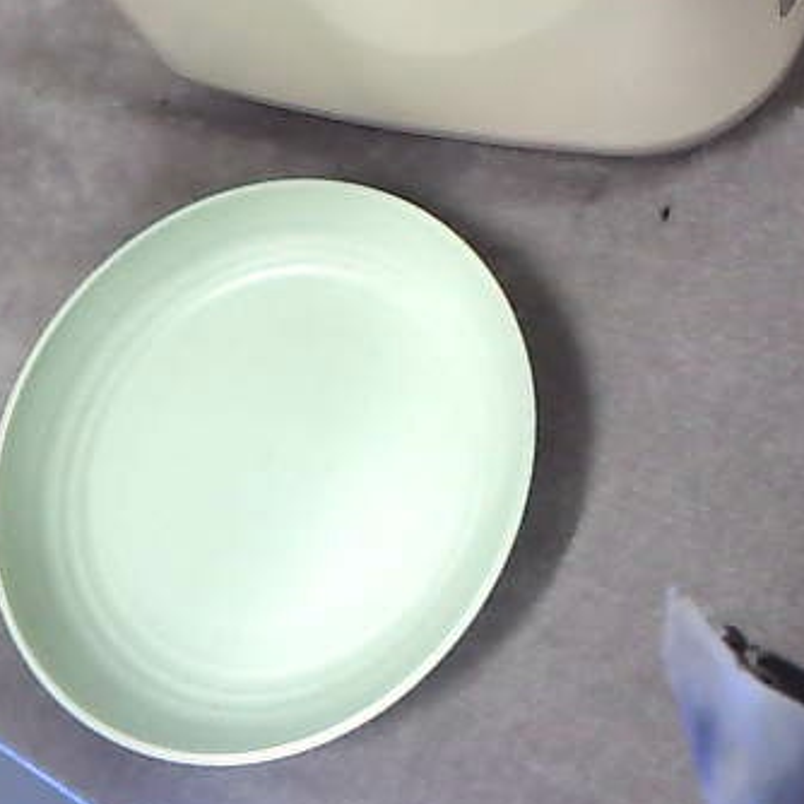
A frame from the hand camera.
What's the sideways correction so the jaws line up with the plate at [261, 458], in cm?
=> Something like 1.5 cm left.
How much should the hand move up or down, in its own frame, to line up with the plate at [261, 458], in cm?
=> It's 7.1 cm down in the gripper's frame.
